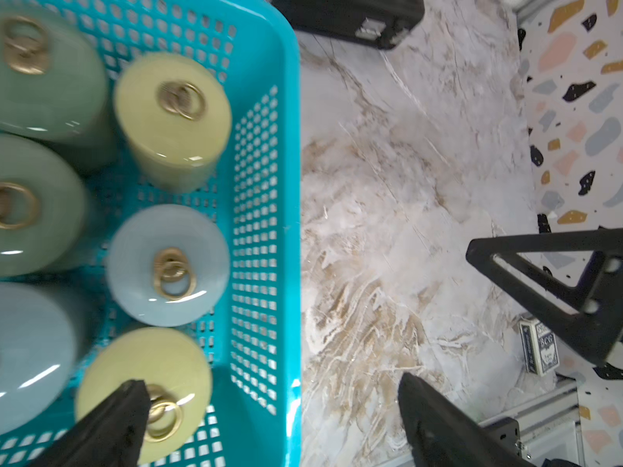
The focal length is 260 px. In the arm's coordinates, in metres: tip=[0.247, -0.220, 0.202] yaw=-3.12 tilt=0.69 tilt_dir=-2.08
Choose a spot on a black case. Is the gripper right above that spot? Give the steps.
Black case: pixel (375, 23)
Going straight down, the gripper lands at: (203, 315)
Offset right in the image ≈ 0.197 m
Offset up in the image ≈ 0.336 m
Image right, in the arm's axes = (cos(yaw), sin(yaw)) = (cos(-3.12), sin(-3.12)) = (-1.000, -0.022)
Image up, in the arm's axes = (-sin(yaw), cos(yaw)) = (0.022, -1.000)
Move = offset right × image right + offset up × image up = 0.197 × (-1.000, -0.022) + 0.336 × (0.022, -1.000) = (-0.190, -0.340) m
New position = tip + move = (0.247, -0.220) + (-0.190, -0.340) = (0.057, -0.560) m
Length of the move = √((-0.190)² + (-0.340)²) = 0.389 m
Lined up (within 0.02 m)? 0.389 ≥ 0.02, so no
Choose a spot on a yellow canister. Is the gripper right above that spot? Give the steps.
Yellow canister: pixel (173, 111)
Going straight down, the gripper lands at: (203, 315)
Offset right in the image ≈ -0.038 m
Offset up in the image ≈ 0.141 m
Image right, in the arm's axes = (cos(yaw), sin(yaw)) = (cos(-3.12), sin(-3.12)) = (-1.000, -0.022)
Image up, in the arm's axes = (-sin(yaw), cos(yaw)) = (0.022, -1.000)
Move = offset right × image right + offset up × image up = -0.038 × (-1.000, -0.022) + 0.141 × (0.022, -1.000) = (0.041, -0.140) m
New position = tip + move = (0.247, -0.220) + (0.041, -0.140) = (0.288, -0.360) m
Length of the move = √(0.041² + (-0.140)²) = 0.146 m
Lined up (within 0.02 m)? 0.146 ≥ 0.02, so no
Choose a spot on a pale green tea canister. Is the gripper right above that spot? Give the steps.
Pale green tea canister: pixel (27, 75)
Going straight down, the gripper lands at: (203, 315)
Offset right in the image ≈ -0.118 m
Offset up in the image ≈ 0.149 m
Image right, in the arm's axes = (cos(yaw), sin(yaw)) = (cos(-3.12), sin(-3.12)) = (-1.000, -0.022)
Image up, in the arm's axes = (-sin(yaw), cos(yaw)) = (0.022, -1.000)
Move = offset right × image right + offset up × image up = -0.118 × (-1.000, -0.022) + 0.149 × (0.022, -1.000) = (0.121, -0.146) m
New position = tip + move = (0.247, -0.220) + (0.121, -0.146) = (0.368, -0.366) m
Length of the move = √(0.121² + (-0.146)²) = 0.190 m
Lined up (within 0.02 m)? 0.190 ≥ 0.02, so no
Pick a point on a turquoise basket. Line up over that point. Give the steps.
Turquoise basket: pixel (238, 36)
Going straight down, the gripper lands at: (203, 315)
Offset right in the image ≈ 0.008 m
Offset up in the image ≈ 0.215 m
Image right, in the arm's axes = (cos(yaw), sin(yaw)) = (cos(-3.12), sin(-3.12)) = (-1.000, -0.022)
Image up, in the arm's axes = (-sin(yaw), cos(yaw)) = (0.022, -1.000)
Move = offset right × image right + offset up × image up = 0.008 × (-1.000, -0.022) + 0.215 × (0.022, -1.000) = (-0.003, -0.215) m
New position = tip + move = (0.247, -0.220) + (-0.003, -0.215) = (0.244, -0.435) m
Length of the move = √((-0.003)² + (-0.215)²) = 0.215 m
Lined up to begin with (within 0.02 m)? 0.215 ≥ 0.02, so no
